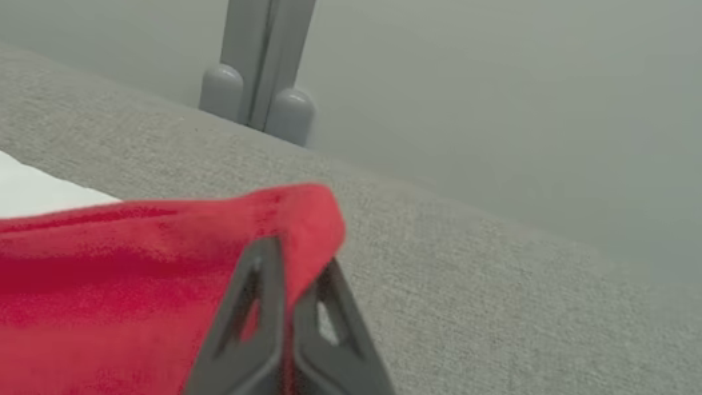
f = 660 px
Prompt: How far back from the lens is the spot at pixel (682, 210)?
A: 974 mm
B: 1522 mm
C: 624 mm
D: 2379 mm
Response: C

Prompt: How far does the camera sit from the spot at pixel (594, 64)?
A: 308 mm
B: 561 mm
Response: B

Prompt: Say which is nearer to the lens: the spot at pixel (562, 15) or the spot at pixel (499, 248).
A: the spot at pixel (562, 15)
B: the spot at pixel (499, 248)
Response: B

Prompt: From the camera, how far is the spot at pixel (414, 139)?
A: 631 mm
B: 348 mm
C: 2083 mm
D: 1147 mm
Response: A

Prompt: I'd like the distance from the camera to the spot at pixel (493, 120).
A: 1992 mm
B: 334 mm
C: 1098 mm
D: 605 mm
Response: D

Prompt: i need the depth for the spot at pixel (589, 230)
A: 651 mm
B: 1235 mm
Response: A

